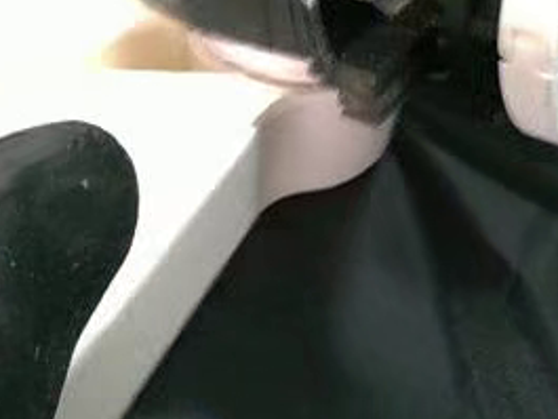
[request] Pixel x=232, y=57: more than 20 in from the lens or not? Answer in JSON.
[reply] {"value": false}
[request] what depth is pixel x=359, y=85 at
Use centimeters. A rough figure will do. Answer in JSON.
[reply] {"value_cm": 15}
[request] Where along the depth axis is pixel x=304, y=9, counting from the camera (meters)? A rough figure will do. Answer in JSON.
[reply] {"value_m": 0.14}
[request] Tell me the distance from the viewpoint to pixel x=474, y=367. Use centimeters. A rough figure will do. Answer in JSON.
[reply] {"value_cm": 19}
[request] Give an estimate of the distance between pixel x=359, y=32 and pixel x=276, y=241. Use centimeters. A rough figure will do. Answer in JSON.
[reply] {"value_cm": 7}
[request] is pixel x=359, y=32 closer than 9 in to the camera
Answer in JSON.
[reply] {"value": true}
